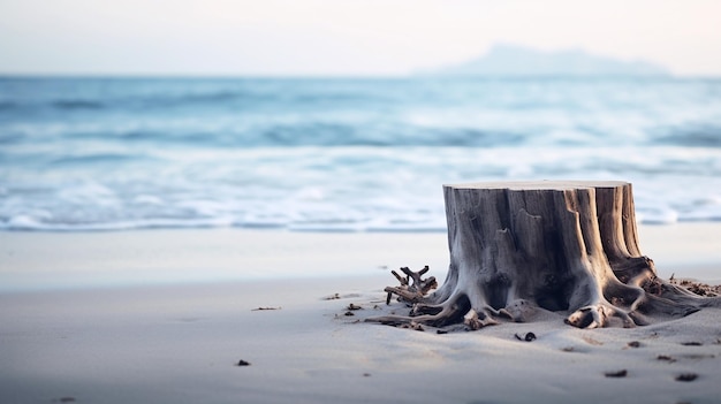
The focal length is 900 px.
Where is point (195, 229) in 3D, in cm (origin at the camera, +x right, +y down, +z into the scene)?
(-175, 29, 959)

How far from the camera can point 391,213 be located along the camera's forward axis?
1042 cm

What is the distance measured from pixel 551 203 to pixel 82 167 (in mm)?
13423

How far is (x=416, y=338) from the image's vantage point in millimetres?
4426

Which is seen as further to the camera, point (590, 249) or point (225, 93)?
point (225, 93)

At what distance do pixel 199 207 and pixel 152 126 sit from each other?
15.1 metres

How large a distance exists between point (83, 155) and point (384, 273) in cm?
1290

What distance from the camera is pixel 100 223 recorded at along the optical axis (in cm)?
990

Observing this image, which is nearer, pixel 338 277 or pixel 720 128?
pixel 338 277

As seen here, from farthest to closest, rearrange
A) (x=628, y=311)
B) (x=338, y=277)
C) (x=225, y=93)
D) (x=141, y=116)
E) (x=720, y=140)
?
(x=225, y=93), (x=141, y=116), (x=720, y=140), (x=338, y=277), (x=628, y=311)

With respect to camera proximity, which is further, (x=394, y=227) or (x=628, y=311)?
(x=394, y=227)

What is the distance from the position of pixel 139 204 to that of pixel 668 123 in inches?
739

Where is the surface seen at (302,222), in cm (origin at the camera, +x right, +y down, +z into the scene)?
(-63, 23, 986)

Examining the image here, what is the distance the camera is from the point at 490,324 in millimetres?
4645

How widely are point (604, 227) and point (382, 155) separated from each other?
13.5m

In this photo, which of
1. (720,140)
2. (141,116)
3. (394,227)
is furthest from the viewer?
(141,116)

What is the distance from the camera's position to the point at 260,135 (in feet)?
76.6

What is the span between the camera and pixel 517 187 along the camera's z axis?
498 centimetres

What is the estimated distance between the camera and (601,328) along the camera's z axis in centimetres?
448

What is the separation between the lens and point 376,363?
4074 millimetres

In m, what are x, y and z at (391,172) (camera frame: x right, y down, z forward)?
(0.52, -0.51, 15.52)

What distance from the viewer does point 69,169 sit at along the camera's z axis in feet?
53.5

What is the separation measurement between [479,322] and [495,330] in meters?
0.11
